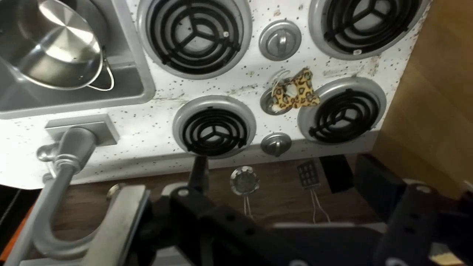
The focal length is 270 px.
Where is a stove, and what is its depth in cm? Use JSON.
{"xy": [256, 81], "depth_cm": 38.7}
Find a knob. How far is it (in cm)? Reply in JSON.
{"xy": [266, 100], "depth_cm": 40.8}
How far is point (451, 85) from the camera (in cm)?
30.2
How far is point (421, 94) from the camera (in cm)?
34.9
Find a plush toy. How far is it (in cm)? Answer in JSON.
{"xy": [298, 91], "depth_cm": 38.7}
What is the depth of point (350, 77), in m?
0.388
